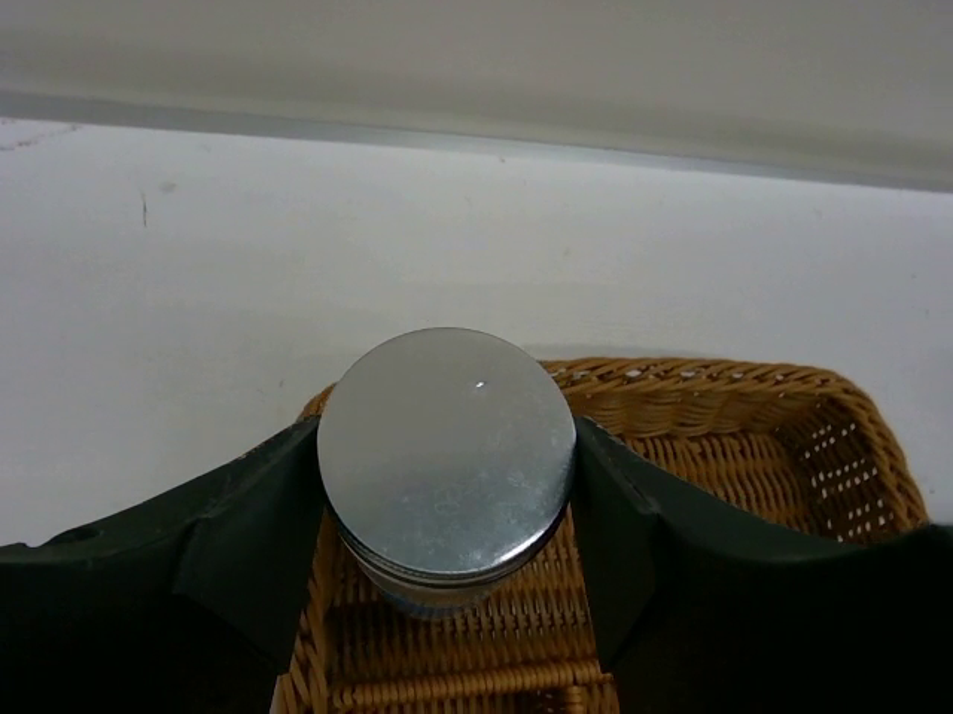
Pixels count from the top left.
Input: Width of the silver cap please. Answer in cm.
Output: 5.6 centimetres
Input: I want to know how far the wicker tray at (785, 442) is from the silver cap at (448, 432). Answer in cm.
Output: 27.4 centimetres
